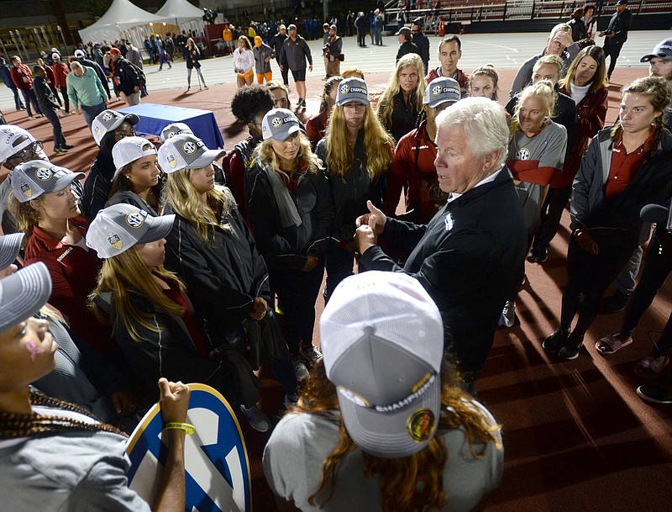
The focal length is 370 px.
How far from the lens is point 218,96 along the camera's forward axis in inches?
537

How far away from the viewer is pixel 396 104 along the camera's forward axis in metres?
4.25

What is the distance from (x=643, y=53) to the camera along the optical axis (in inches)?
572

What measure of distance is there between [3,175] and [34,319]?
32.9 feet

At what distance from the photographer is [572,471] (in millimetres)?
2404

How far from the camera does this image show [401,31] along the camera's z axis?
311 inches

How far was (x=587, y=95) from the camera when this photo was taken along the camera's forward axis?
4324 mm

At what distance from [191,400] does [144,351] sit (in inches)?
17.7

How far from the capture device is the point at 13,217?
2672 mm

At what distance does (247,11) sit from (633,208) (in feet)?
159

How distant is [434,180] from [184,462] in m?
2.55

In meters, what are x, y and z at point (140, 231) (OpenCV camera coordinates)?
(-0.99, -0.12, 1.89)

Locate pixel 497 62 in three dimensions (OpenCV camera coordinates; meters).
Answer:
(6.68, -7.98, 15.34)

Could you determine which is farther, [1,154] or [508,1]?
[508,1]

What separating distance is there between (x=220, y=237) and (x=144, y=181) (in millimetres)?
1065

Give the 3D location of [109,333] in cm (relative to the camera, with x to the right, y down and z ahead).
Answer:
(-137, 47, 225)

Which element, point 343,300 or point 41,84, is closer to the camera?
point 343,300

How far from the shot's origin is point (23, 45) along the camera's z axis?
29.0m

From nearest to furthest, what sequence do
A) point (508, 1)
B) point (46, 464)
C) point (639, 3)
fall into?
1. point (46, 464)
2. point (639, 3)
3. point (508, 1)

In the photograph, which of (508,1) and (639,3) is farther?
(508,1)

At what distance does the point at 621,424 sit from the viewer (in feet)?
8.66

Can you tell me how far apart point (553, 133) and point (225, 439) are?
3451 mm

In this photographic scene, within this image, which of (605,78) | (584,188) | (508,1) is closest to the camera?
(584,188)
